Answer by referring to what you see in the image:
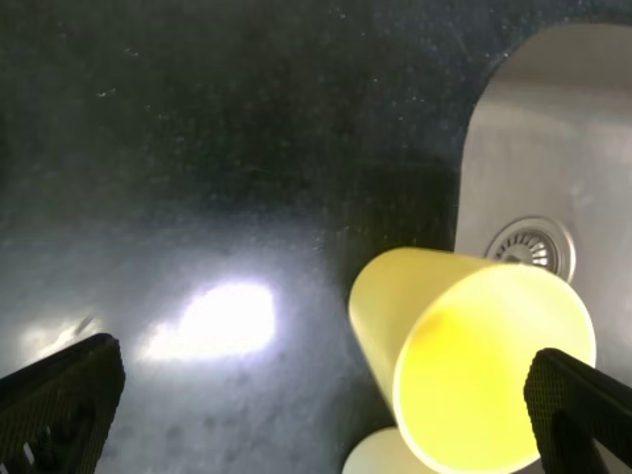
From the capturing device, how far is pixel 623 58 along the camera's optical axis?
0.245 m

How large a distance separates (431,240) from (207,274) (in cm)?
11.5

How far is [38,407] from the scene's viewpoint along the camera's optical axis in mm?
71

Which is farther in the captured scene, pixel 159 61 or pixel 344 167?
pixel 344 167

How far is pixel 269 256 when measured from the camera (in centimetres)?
20.1

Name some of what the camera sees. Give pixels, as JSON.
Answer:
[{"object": "yellow cup", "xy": [468, 362]}]

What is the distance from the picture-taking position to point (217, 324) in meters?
0.199

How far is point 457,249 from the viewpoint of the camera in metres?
0.228

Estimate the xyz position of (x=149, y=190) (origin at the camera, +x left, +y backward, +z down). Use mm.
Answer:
(72, -183, -20)

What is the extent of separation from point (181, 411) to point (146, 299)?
0.057m

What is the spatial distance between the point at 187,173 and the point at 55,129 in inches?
2.14

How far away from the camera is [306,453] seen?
22.0cm

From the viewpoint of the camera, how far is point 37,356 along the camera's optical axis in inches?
7.04

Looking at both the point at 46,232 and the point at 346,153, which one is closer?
the point at 46,232

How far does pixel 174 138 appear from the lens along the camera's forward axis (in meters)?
0.183

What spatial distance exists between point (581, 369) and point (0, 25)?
0.217 m

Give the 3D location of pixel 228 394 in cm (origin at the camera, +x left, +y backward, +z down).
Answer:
(4.3, -20.4, 7.6)

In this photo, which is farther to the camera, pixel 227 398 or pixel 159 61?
pixel 227 398
